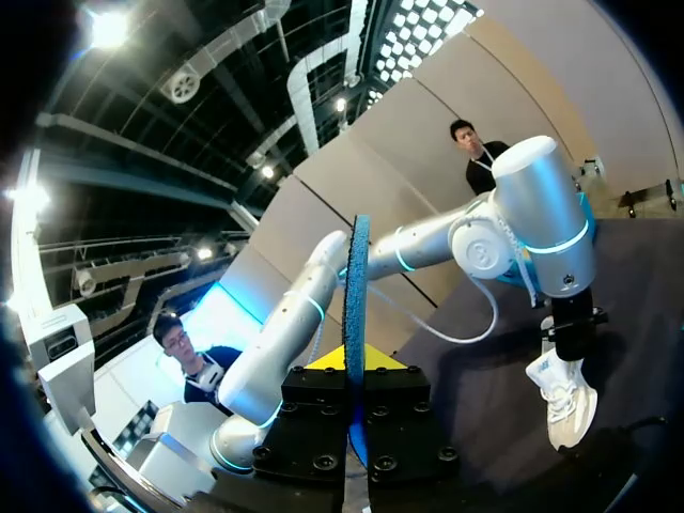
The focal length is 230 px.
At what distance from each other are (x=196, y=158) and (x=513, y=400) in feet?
19.32

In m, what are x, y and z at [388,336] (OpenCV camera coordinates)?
(0.286, 0.667, 1.961)

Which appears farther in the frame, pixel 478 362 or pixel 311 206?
pixel 311 206

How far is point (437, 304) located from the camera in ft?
5.99

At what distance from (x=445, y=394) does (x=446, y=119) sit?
2.01 m

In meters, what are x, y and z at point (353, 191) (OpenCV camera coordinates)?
(-0.030, -0.549, 1.683)

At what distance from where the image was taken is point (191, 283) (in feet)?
17.15

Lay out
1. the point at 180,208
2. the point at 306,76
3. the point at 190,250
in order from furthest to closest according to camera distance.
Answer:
the point at 190,250
the point at 180,208
the point at 306,76

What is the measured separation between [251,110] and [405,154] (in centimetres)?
423.5

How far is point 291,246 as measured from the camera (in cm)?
181.8

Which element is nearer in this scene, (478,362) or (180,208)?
(478,362)

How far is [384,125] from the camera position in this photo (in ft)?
5.45

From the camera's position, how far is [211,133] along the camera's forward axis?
3.49 m

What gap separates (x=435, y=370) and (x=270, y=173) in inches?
242.22

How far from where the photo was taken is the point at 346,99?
4.87 meters

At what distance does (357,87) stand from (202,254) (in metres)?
6.35

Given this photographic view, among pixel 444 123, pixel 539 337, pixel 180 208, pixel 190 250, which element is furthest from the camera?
pixel 190 250

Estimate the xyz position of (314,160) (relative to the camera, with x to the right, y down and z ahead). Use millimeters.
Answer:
(-329, -794, 1606)

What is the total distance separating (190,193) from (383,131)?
194.54 inches

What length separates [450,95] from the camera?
1.45 m

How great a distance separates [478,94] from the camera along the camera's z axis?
130.3 cm

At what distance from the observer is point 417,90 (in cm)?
149.6
